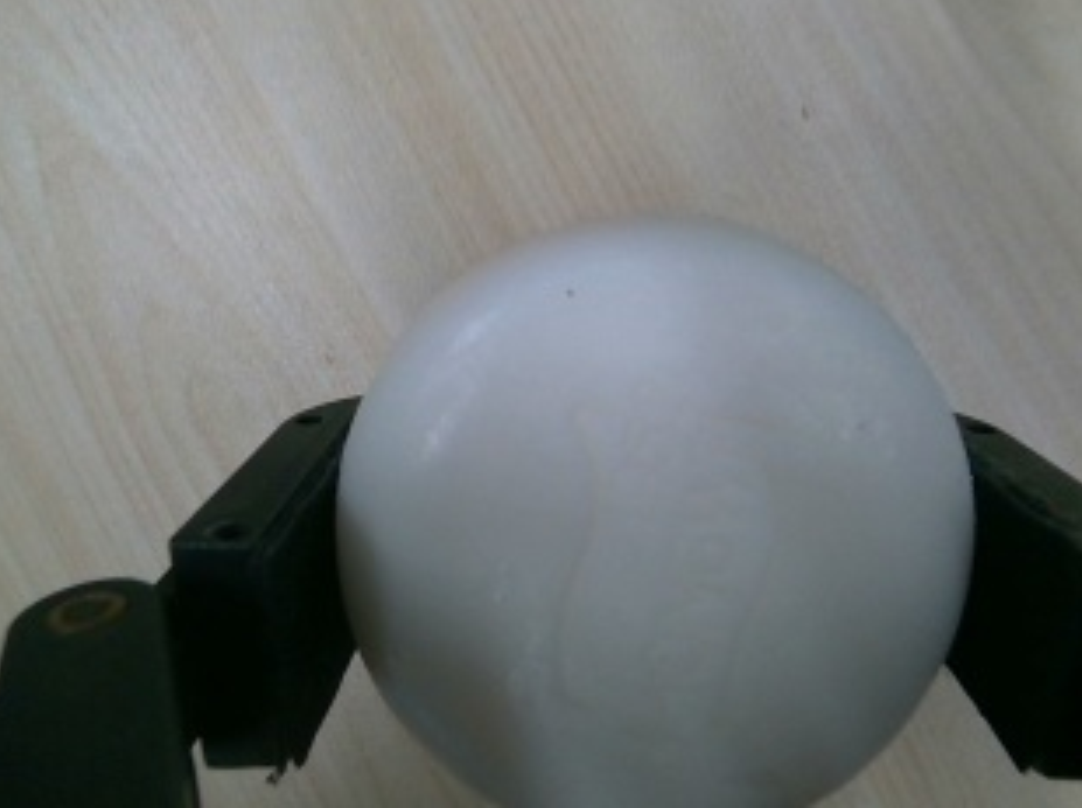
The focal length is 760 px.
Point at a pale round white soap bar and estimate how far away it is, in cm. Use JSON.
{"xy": [656, 505], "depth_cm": 6.7}
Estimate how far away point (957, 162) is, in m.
0.132
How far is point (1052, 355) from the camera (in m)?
0.135
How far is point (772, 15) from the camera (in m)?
0.131
